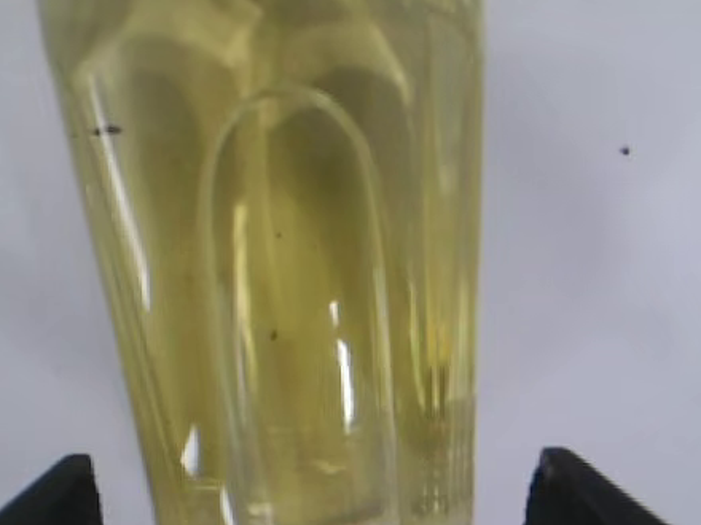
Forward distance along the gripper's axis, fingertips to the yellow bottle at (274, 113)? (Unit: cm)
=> approx. 5.1 centimeters
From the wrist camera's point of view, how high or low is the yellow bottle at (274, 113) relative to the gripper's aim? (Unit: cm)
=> 4.6 centimeters up
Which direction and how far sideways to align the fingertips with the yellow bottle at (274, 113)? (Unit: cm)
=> 0.6 centimeters left
